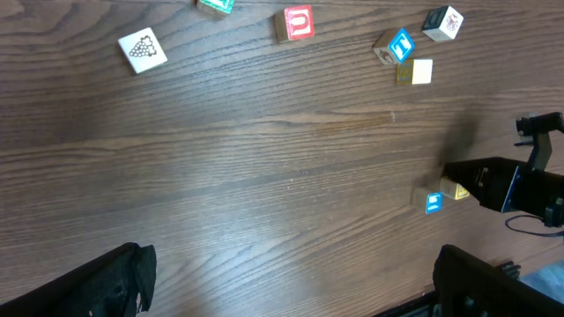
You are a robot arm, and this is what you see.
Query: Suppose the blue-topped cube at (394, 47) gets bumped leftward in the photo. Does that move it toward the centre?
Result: Yes.
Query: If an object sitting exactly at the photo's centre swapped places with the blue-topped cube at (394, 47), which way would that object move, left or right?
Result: Right.
